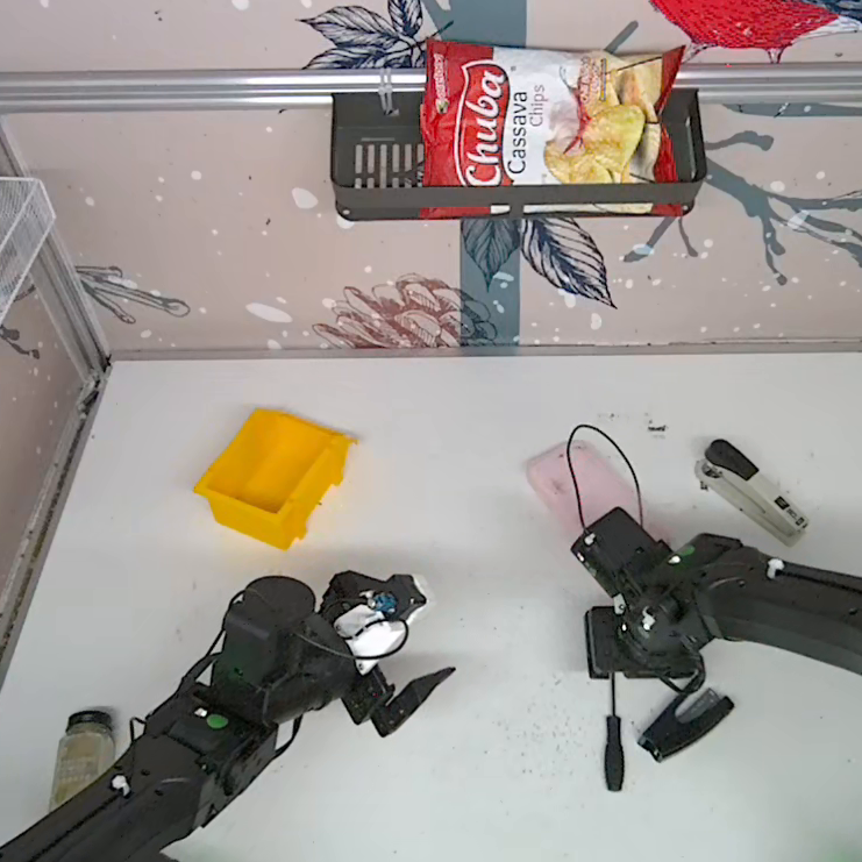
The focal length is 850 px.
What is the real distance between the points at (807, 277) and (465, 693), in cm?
75.1
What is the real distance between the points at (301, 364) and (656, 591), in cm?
72.5
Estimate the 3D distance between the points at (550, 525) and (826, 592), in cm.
48.8
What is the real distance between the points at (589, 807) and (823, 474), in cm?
53.0
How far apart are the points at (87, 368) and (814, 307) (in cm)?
107.2
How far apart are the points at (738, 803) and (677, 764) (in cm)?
6.9
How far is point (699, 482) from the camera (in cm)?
108.5
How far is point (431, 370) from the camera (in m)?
1.260
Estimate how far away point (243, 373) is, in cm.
122.7
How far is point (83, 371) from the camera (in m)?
1.259
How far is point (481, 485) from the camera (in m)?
1.078
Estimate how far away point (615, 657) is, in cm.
82.6
